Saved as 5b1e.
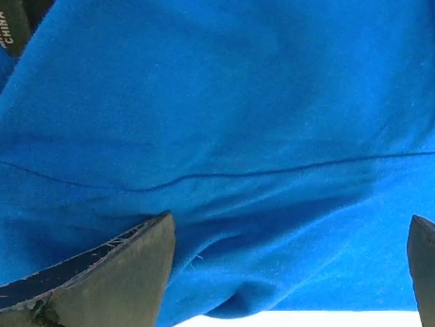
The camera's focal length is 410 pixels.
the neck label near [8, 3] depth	0.108 meters
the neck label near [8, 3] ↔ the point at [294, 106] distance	0.082 meters
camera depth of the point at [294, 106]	0.136 meters
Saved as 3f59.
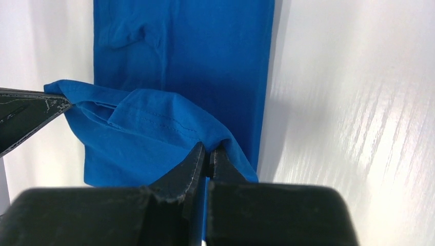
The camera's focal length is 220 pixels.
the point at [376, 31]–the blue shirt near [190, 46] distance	0.147 meters
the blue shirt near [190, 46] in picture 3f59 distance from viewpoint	0.209 meters
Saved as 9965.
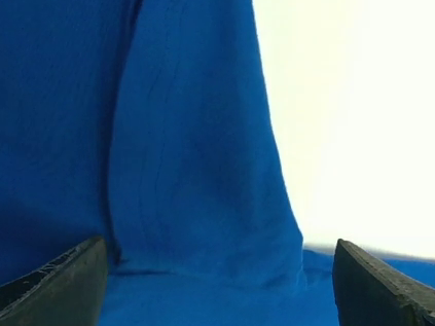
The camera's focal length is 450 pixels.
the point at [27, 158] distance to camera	0.133 meters
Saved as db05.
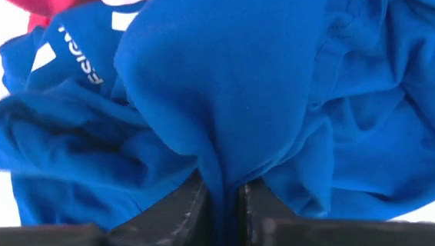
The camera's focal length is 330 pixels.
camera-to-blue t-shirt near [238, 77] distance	0.109 meters
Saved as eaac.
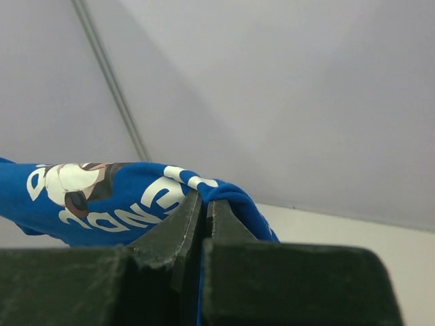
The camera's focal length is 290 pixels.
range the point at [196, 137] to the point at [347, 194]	0.478 meters
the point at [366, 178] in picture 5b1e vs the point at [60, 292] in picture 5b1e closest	The point at [60, 292] in picture 5b1e
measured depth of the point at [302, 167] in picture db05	0.127 meters
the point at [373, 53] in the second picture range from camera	0.147 meters
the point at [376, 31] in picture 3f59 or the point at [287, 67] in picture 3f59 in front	The point at [376, 31] in picture 3f59
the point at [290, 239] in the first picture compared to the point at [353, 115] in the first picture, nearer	The point at [353, 115] in the first picture
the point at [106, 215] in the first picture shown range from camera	0.148 meters
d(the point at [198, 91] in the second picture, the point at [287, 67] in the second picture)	0.082 meters
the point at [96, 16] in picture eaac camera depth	0.884 meters
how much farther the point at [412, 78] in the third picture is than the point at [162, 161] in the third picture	0.127 meters
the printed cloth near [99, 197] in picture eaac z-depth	0.181 meters
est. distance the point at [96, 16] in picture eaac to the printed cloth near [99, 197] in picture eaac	0.898 meters
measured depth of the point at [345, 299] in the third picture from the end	0.130 meters
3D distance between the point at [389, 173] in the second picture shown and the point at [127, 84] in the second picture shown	0.261 meters
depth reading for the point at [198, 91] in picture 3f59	0.209 meters
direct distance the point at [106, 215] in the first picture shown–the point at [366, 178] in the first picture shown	0.098 meters
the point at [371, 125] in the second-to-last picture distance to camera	0.166 meters
